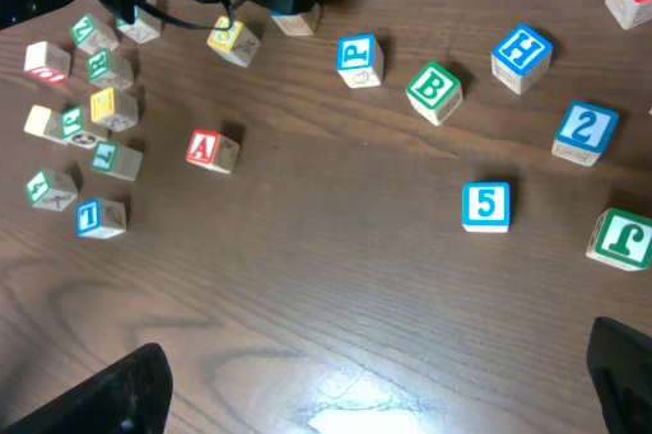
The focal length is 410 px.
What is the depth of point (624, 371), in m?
0.082
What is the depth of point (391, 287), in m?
0.316
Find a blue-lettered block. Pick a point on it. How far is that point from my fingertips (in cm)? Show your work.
Where the fingertips would meet: pixel (363, 365), depth: about 9.5 cm
Blue-lettered block: pixel (485, 201), depth: about 27.5 cm
Forward = object depth - fingertip depth = 27.5 - 9.5 = 18.0 cm
Right of the fingertips: about 8.1 cm
Down from the fingertips: about -4.3 cm
Distance = sqrt(forward^2 + right^2 + down^2) = sqrt(18.0^2 + 8.1^2 + (-4.3)^2) = 20.2 cm
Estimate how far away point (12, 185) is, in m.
0.475
